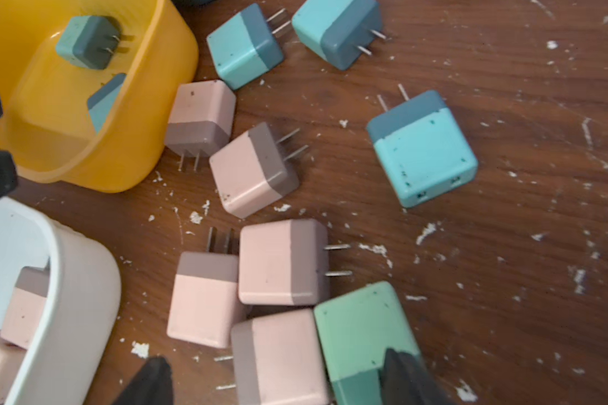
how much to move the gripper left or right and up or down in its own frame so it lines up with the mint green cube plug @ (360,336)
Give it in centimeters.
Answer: Move the gripper 4.4 centimeters right and 5.9 centimeters down.
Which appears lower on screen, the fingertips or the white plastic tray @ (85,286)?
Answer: In the image, the fingertips appear lower than the white plastic tray @ (85,286).
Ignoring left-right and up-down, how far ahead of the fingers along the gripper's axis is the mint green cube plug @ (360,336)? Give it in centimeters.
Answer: Approx. 6.3 centimeters.
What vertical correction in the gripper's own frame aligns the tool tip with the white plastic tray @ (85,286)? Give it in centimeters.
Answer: The up/down offset of the white plastic tray @ (85,286) from the tool axis, in the gripper's frame, is 7.8 centimeters down.
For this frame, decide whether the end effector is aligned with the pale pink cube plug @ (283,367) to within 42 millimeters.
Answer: No
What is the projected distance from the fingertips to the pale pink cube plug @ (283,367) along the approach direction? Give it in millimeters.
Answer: It's 61 millimeters.
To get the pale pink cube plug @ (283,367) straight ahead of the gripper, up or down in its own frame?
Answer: To aim directly at the pale pink cube plug @ (283,367), the end effector must shift, in its own frame, down.
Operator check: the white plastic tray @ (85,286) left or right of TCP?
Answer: I'd say left.
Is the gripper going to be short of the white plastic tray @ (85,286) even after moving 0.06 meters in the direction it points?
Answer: Yes
